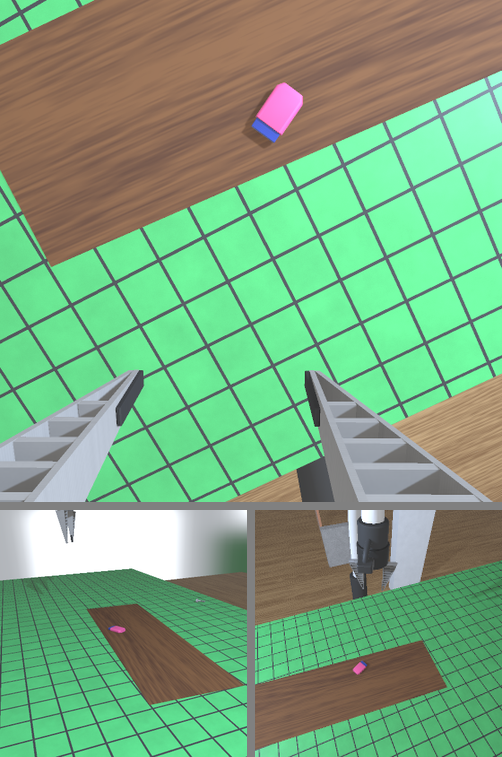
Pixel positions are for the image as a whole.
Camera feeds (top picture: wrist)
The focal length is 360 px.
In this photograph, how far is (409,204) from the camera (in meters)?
0.380

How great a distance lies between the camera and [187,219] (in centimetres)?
37.9

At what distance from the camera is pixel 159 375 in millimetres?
405

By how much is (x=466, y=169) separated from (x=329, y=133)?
14.7cm

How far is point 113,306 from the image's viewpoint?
393 millimetres

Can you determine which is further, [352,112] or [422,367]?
[422,367]

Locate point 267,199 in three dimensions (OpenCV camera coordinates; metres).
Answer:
(0.017, -0.053, 0.377)

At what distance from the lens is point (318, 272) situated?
0.390m

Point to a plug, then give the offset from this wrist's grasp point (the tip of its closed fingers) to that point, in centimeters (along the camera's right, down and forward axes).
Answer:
[278, 112], offset (3.5, -17.7, 23.5)

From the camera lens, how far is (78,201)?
1.229 feet

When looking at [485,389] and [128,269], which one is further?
[485,389]

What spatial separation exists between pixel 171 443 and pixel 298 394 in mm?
156

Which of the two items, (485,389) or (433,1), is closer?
(433,1)

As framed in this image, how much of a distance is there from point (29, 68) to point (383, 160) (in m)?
0.361

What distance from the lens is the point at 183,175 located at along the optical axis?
1.220 feet

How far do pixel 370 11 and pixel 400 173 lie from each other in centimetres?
15.8

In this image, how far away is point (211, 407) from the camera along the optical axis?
0.412 meters

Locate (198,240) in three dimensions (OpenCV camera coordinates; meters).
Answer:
(-0.055, -0.012, 0.383)
